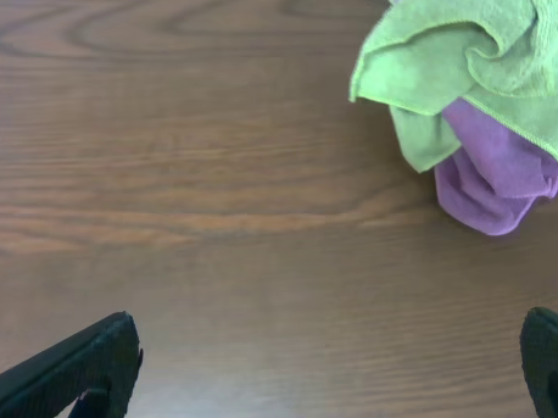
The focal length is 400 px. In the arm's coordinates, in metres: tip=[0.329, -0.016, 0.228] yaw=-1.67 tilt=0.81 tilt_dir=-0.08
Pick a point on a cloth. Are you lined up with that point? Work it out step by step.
Cloth: at (522, 46)
Going straight down, the gripper lands at: (329, 352)
Error right in the image: about 0.139 m
Error up in the image: about 0.203 m
Image right, in the arm's axes = (cos(yaw), sin(yaw)) = (cos(-1.67), sin(-1.67)) = (-0.099, -0.995)
Image up, in the arm's axes = (-sin(yaw), cos(yaw)) = (0.995, -0.099)
Move = error right * image right + error up * image up = 0.139 * (-0.099, -0.995) + 0.203 * (0.995, -0.099) = (0.188, -0.158) m
Goal = tip + move = (0.329, -0.016) + (0.188, -0.158) = (0.517, -0.174) m
Length of the move = sqrt(0.188^2 + (-0.158)^2) = 0.246 m
Lined up (within 0.02 m)? 0.246 >= 0.02, so no
